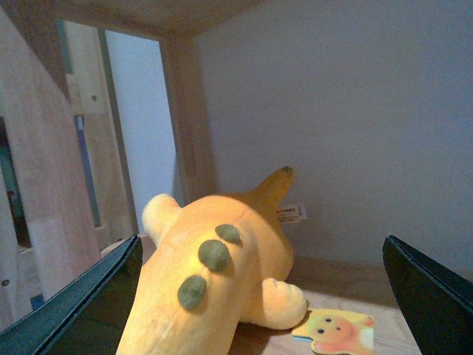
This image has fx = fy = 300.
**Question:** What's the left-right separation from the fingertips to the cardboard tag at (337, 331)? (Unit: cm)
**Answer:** 8.9 cm to the right

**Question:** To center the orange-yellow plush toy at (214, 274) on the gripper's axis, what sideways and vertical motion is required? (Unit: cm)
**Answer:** 2.5 cm to the left, then 10.7 cm down

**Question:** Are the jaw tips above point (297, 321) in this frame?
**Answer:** yes

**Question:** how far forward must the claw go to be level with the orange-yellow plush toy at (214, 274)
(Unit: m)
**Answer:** 0.085 m

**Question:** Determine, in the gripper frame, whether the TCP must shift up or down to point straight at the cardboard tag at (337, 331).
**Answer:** down

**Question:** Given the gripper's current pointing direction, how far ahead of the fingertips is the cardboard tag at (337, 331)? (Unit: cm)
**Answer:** 9.6 cm

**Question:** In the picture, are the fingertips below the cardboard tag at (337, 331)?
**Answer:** no

